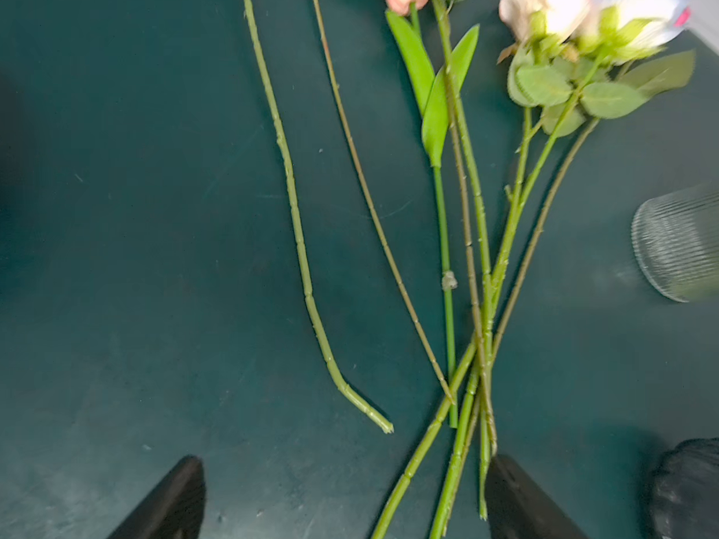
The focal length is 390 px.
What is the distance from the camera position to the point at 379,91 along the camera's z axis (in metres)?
0.28

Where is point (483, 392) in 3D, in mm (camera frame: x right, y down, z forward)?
(76, 71, 245)

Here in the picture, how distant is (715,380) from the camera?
1.067 feet

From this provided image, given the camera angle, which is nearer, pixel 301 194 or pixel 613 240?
pixel 301 194

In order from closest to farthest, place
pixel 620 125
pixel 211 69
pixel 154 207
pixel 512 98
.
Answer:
pixel 154 207 → pixel 211 69 → pixel 512 98 → pixel 620 125

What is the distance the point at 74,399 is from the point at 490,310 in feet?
0.78

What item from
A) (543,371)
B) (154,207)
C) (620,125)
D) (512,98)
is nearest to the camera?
(154,207)

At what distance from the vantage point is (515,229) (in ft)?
0.93

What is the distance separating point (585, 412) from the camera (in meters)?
0.28

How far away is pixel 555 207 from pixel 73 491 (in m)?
0.35

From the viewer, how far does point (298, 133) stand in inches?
9.91

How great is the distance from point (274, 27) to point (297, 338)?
0.20 m

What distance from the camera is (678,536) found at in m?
0.25

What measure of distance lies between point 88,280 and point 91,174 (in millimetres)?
56

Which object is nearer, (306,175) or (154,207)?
(154,207)

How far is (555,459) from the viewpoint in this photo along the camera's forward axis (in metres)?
0.26

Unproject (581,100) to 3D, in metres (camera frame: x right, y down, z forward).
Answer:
(0.177, -0.127, 0.318)

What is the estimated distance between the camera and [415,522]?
0.22 m

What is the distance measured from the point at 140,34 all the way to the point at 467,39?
22.5 cm

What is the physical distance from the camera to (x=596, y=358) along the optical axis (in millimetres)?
291

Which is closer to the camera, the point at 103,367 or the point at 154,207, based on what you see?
the point at 103,367

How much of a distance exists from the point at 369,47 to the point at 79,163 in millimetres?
205

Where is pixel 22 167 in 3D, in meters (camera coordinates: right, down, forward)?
(-0.178, -0.050, 0.196)
